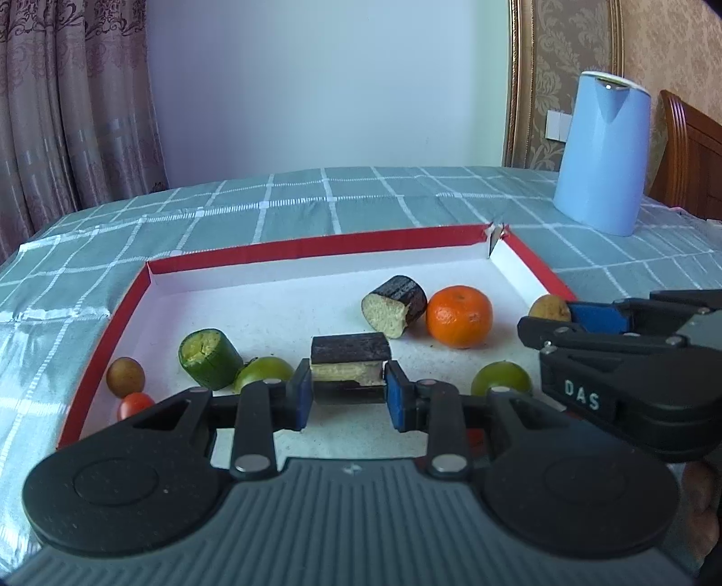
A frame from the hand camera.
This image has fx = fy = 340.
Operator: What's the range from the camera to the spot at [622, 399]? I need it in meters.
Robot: Approximately 0.074 m.
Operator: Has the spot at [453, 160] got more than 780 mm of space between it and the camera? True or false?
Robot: True.
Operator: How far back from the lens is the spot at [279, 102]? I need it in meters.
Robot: Approximately 0.972 m.
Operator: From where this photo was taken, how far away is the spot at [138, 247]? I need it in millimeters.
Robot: Approximately 352 mm.
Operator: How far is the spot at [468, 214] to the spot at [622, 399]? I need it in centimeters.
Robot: Approximately 36.0 cm.
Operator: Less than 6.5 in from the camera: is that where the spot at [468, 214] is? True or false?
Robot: False.
